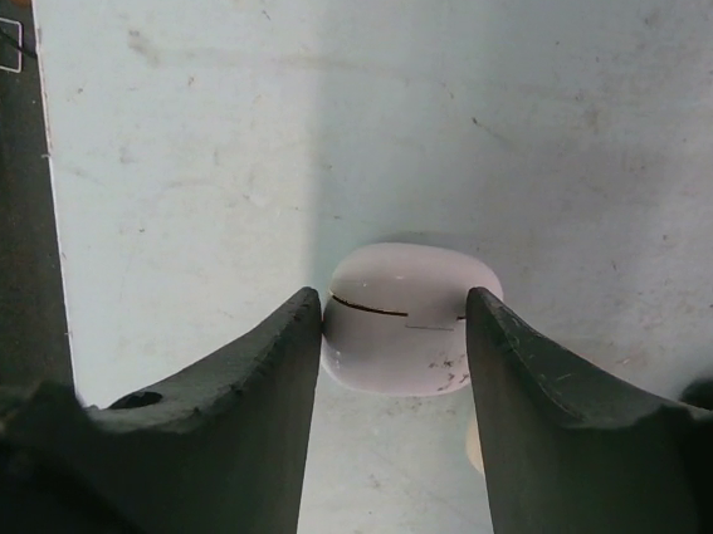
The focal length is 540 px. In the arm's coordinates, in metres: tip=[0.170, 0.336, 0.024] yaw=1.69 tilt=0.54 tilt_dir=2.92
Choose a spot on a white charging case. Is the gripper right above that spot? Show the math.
White charging case: at (394, 348)
Spot straight below the gripper: (390, 298)
Offset right in the picture ≈ 0.000 m
Offset up in the picture ≈ -0.013 m
Picture right, in the arm's axes = (cos(yaw), sin(yaw)) = (cos(1.69), sin(1.69)) = (-0.119, 0.993)
Picture up, in the arm's axes = (-sin(yaw), cos(yaw)) = (-0.993, -0.119)
Move = offset right * picture right + offset up * picture up = 0.000 * (-0.119, 0.993) + (-0.013) * (-0.993, -0.119) = (0.013, 0.002) m
Target = tip + move = (0.170, 0.336) + (0.013, 0.002) = (0.183, 0.338) m
Distance to move = sqrt(0.013^2 + 0.002^2) = 0.013 m
Lined up (within 0.02 m)? 0.013 < 0.02, so yes
